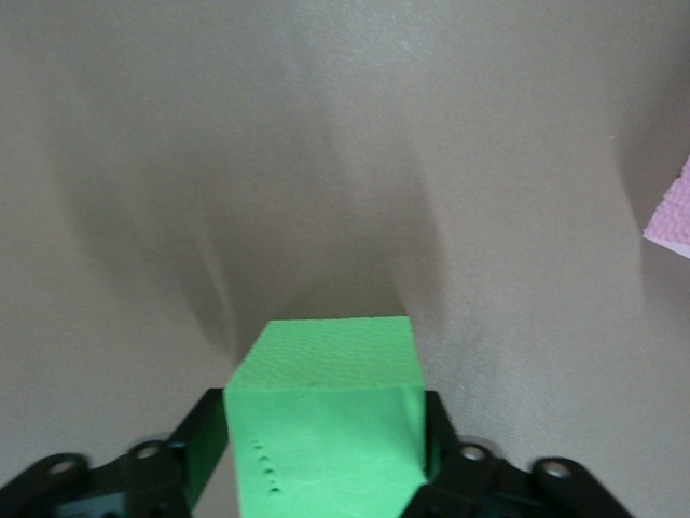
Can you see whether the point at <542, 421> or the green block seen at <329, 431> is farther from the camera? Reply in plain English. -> Of the point at <542, 421> and the green block seen at <329, 431>, the more distant from the viewpoint is the point at <542, 421>.
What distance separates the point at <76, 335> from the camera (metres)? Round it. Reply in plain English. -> The distance from the camera to the point at <76, 335> is 0.19 metres.
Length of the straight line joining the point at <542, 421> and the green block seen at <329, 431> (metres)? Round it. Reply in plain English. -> In the real scene, the point at <542, 421> and the green block seen at <329, 431> are separated by 0.11 metres, point to point.
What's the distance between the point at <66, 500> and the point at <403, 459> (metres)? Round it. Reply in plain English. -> The point at <66, 500> and the point at <403, 459> sit about 0.09 metres from each other.
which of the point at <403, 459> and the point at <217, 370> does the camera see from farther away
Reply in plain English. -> Of the point at <403, 459> and the point at <217, 370>, the one farther from the camera is the point at <217, 370>.
